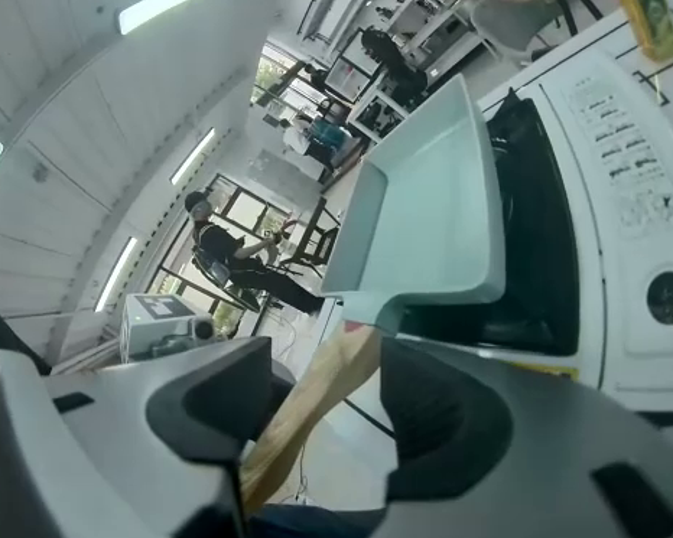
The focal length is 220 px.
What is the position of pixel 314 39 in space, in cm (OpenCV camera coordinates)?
(-27.5, -319.4, 203.8)

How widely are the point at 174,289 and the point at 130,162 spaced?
3.031 m

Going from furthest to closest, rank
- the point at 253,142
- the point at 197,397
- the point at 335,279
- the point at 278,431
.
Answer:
the point at 253,142
the point at 335,279
the point at 278,431
the point at 197,397

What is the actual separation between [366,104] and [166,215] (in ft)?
14.450

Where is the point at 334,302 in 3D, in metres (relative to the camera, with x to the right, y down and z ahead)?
(-0.005, 0.076, 0.498)

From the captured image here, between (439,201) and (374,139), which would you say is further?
(374,139)

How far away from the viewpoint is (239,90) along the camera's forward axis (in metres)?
2.994

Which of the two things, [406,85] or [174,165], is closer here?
[406,85]

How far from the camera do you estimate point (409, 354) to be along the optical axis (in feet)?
0.283

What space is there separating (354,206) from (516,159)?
17.2 centimetres

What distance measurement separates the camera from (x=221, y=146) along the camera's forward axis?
399.0 cm

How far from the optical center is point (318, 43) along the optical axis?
2.067m

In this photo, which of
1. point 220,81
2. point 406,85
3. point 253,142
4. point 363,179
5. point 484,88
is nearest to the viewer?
point 363,179

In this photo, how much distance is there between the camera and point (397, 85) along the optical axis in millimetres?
1743

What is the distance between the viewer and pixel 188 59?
153.5cm

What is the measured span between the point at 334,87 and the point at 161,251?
179.56 inches

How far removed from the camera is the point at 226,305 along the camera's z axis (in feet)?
14.704

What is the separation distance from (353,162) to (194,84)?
2995 mm

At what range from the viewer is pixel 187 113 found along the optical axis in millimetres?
2332

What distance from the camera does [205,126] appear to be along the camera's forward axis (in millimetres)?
2915

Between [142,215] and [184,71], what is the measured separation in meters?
2.321

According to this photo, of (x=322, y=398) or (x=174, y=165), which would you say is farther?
(x=174, y=165)

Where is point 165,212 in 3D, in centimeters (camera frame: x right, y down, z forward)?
(-350.7, -104.9, 361.4)
